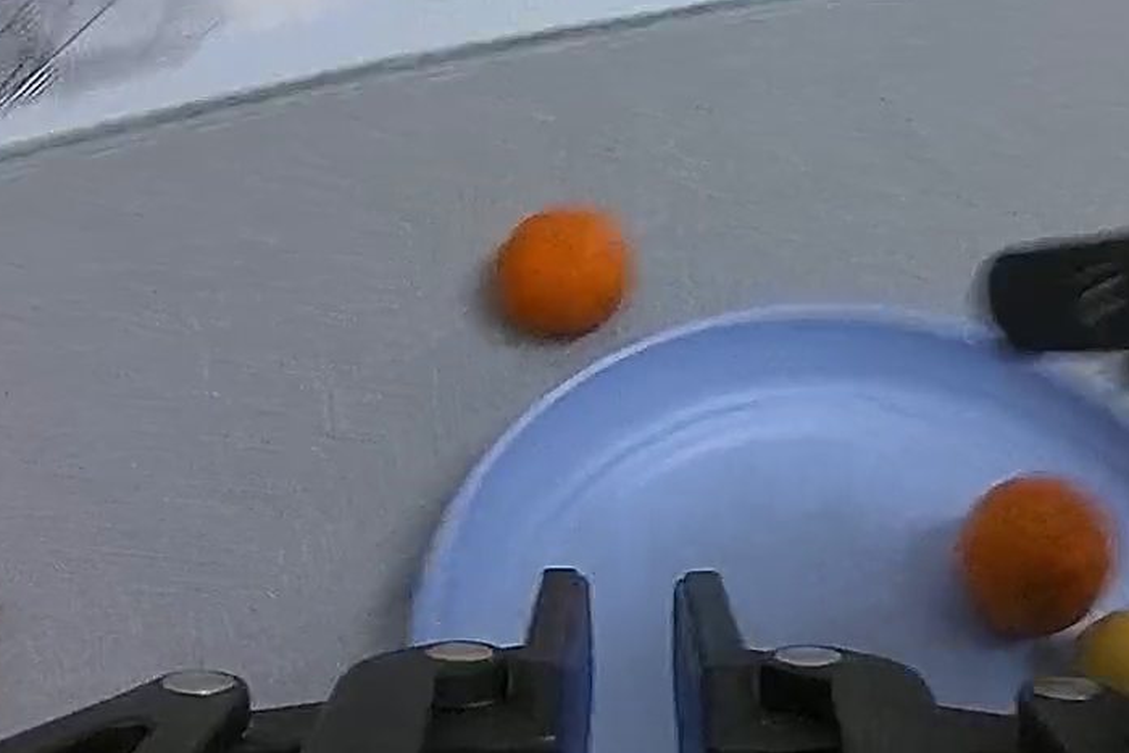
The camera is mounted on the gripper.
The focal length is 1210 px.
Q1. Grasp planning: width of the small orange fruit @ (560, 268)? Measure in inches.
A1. The small orange fruit @ (560, 268) measures 1.5 in across.

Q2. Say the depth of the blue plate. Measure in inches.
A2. The camera is separated from the blue plate by 11.8 in.

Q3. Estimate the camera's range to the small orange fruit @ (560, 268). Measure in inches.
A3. From the lens, the small orange fruit @ (560, 268) is about 12.8 in away.

